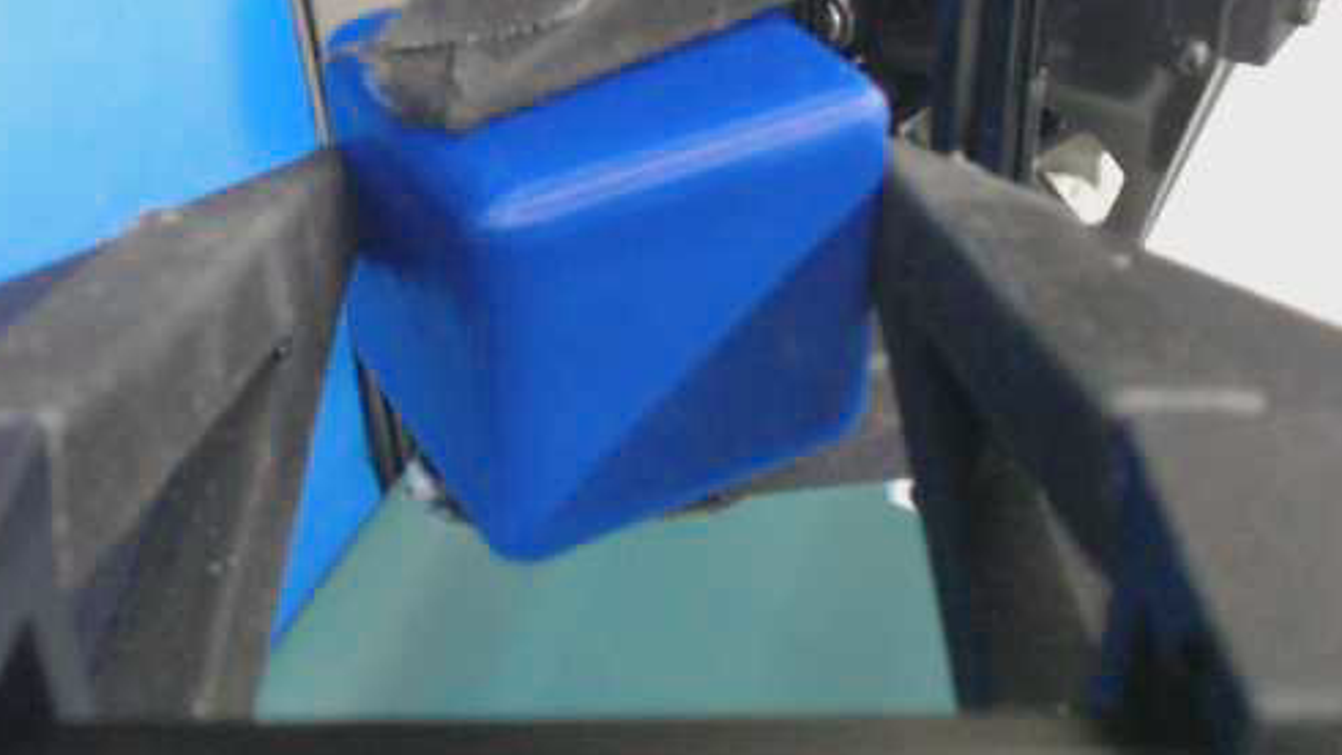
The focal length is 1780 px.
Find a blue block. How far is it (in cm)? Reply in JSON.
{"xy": [610, 305], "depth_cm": 13.8}
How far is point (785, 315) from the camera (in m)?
0.146
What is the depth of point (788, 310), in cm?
14.6
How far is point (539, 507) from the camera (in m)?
0.144
